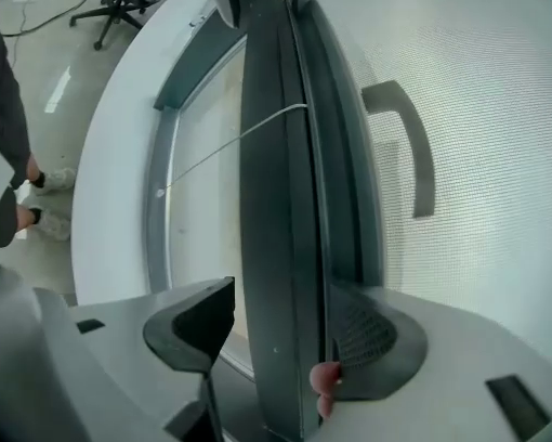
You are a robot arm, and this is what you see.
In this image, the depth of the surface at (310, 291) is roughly 0.121 m.
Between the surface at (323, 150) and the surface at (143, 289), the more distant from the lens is the surface at (143, 289).
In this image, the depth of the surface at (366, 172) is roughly 0.103 m.
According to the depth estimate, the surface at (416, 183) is 0.107 m from the camera.
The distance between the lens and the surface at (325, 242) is 0.117 m.
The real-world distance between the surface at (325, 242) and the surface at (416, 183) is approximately 0.092 m.
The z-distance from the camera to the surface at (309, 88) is 0.114 m.
